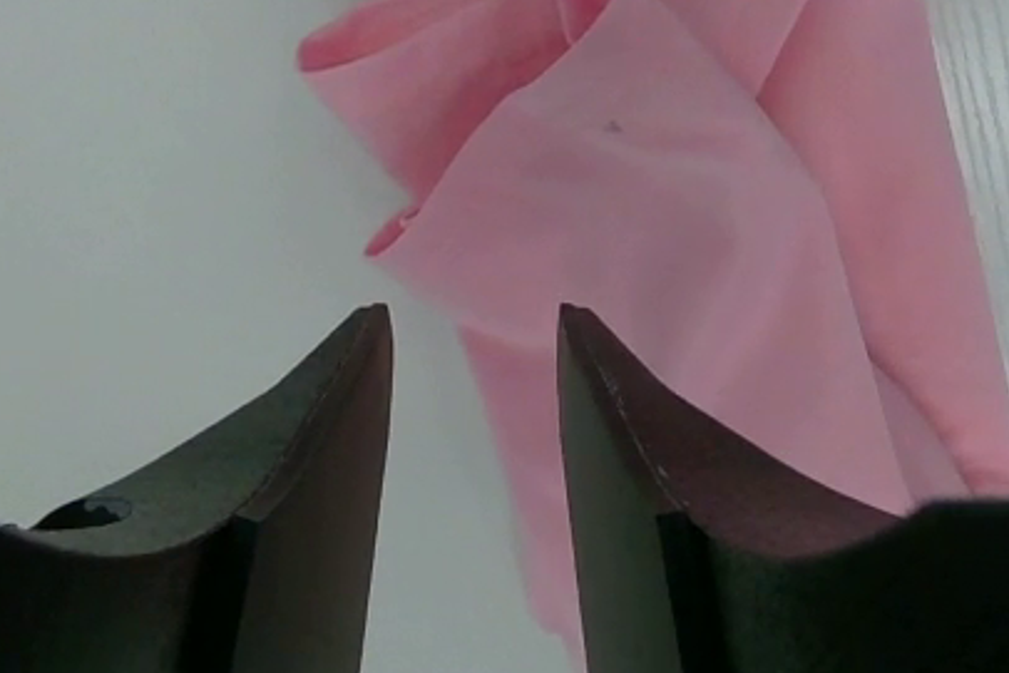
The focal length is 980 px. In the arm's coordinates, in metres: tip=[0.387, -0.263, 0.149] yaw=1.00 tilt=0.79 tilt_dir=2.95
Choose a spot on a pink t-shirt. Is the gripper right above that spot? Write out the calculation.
Pink t-shirt: pixel (677, 172)
Where the gripper would land: (623, 215)
Error right in the image: about 0.013 m
Error up in the image: about 0.011 m
Image right, in the arm's axes = (cos(yaw), sin(yaw)) = (cos(1.00), sin(1.00)) = (0.540, 0.841)
Image up, in the arm's axes = (-sin(yaw), cos(yaw)) = (-0.841, 0.540)
Move = error right * image right + error up * image up = 0.013 * (0.540, 0.841) + 0.011 * (-0.841, 0.540) = (-0.002, 0.017) m
Target = tip + move = (0.387, -0.263) + (-0.002, 0.017) = (0.385, -0.246) m
Distance to move = sqrt((-0.002)^2 + 0.017^2) = 0.017 m
Lined up (within 0.02 m)? 0.017 < 0.02, so yes
